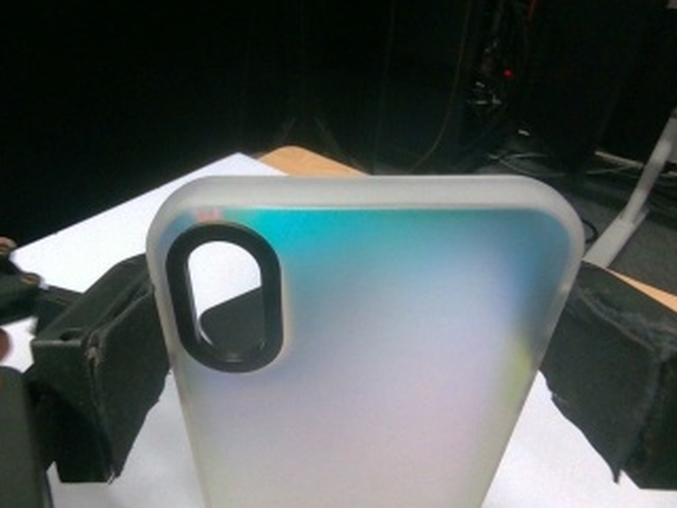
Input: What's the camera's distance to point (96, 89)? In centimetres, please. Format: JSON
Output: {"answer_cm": 98.5}
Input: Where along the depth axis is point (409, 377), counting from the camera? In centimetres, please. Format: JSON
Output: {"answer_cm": 8.1}
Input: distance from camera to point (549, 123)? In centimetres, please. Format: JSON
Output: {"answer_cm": 177.9}
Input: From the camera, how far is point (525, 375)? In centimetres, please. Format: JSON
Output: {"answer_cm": 8.3}
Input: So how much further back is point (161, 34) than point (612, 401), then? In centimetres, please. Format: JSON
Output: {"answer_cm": 100.8}
